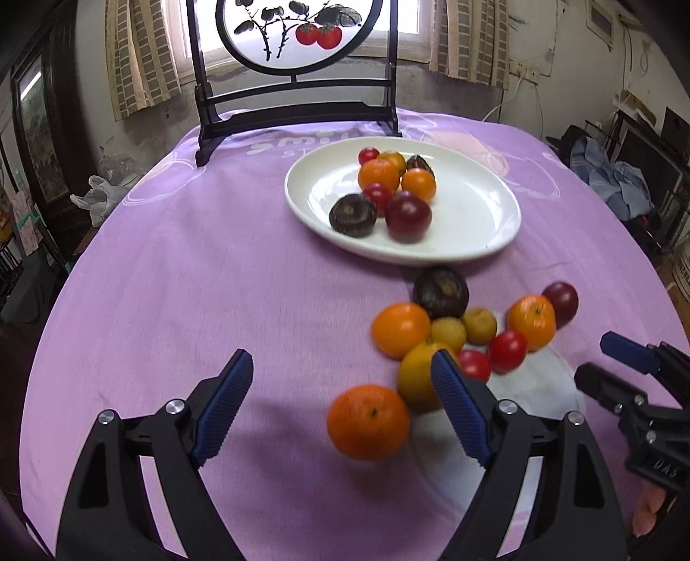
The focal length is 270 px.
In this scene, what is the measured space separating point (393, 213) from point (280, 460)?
0.199 m

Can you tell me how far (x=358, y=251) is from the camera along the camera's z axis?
19.5 centimetres

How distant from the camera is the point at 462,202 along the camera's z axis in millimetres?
275

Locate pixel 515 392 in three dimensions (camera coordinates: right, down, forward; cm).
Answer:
(12.2, 7.6, 14.6)

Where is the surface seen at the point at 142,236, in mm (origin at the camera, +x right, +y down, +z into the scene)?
(-238, -58, 249)

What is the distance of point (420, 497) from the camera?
4.33 inches

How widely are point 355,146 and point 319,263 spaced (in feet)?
0.672

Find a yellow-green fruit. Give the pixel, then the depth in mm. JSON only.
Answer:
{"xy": [416, 380], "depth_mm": 127}

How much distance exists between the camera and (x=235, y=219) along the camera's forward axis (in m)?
0.263

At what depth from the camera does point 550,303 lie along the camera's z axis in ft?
0.541

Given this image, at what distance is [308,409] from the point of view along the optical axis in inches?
5.82

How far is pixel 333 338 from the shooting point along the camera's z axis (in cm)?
17.9

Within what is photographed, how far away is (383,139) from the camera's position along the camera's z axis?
0.337 m

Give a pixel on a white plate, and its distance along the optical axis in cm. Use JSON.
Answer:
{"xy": [475, 207], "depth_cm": 26.9}

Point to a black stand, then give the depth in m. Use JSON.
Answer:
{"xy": [298, 108], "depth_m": 0.398}

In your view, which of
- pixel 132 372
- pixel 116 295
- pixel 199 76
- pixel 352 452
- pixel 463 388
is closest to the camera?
pixel 463 388

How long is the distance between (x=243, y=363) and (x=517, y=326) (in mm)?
177

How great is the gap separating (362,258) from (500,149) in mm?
411

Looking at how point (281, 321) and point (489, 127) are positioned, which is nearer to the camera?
point (281, 321)

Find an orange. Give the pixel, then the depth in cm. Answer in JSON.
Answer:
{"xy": [368, 422], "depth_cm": 11.4}

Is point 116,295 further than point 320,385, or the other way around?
point 116,295
